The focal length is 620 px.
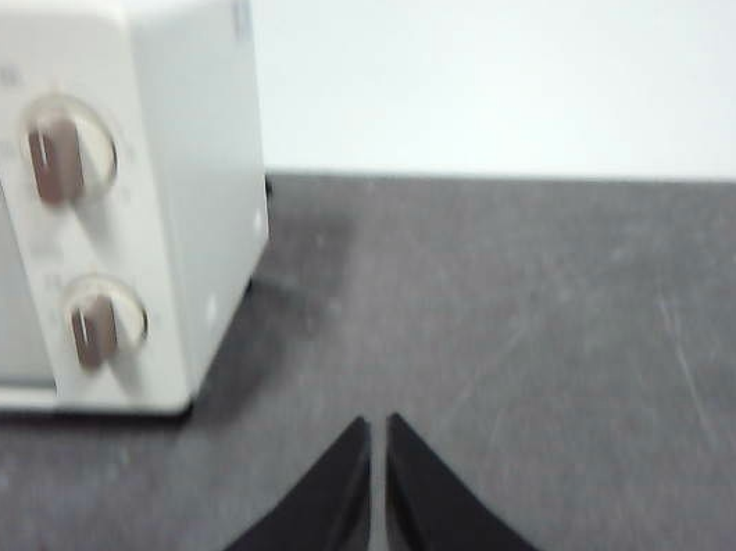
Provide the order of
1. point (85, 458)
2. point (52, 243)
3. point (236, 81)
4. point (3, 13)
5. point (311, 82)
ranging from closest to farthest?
point (3, 13) → point (52, 243) → point (85, 458) → point (236, 81) → point (311, 82)

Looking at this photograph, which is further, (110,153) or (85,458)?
(85,458)

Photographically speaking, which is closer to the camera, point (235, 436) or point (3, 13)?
point (3, 13)

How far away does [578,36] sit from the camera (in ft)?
2.12

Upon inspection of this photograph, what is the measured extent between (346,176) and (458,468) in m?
0.46

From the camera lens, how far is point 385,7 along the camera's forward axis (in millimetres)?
643

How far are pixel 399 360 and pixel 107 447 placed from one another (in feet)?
0.56

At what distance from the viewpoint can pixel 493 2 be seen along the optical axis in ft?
2.08

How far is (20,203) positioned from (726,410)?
37.4cm

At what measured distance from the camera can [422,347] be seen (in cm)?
40.7

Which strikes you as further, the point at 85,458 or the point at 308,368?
the point at 308,368

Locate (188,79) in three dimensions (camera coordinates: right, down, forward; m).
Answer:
(-0.081, -0.088, 0.284)

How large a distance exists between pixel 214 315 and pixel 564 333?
0.768 ft

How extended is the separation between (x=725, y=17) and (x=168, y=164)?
0.61 meters

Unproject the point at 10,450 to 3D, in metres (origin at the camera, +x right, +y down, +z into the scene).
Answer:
(-0.180, 0.088, 0.317)

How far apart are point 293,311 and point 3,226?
20.9 cm

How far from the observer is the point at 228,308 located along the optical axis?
1.200 feet

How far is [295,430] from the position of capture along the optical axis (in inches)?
13.16

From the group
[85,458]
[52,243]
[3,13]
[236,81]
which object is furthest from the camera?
[236,81]

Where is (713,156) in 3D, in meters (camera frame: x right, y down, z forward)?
(0.384, -0.133, 0.699)

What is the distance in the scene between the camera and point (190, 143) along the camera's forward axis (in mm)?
290

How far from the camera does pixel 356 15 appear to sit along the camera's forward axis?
0.65 meters

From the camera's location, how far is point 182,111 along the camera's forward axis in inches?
10.93
